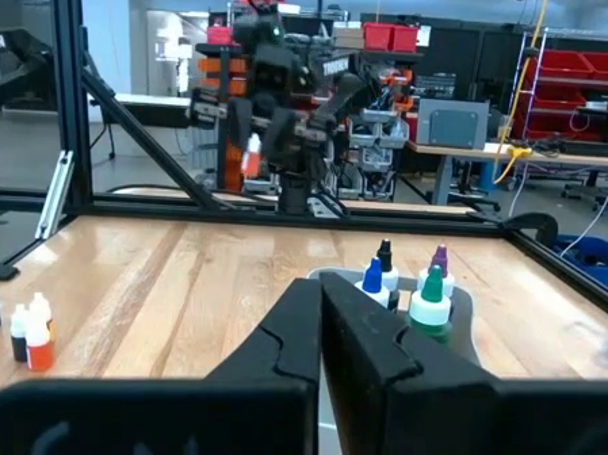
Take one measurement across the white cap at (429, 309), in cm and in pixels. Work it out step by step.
Real size ≈ 2.7 cm
Endpoints: (409, 307), (450, 312)
Apparent size = √((450 - 409)² + (312 - 307)²) = 41 px
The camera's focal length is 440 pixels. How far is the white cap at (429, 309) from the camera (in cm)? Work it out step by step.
Distance = focal length × real size / apparent size = 440 × 2.7 / 41 = 29.0 cm
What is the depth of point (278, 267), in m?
0.584
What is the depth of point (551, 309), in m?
0.520
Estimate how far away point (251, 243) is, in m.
0.656
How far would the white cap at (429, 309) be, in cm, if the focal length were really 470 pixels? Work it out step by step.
Distance = focal length × real size / apparent size = 470 × 2.7 / 41 = 31.0 cm
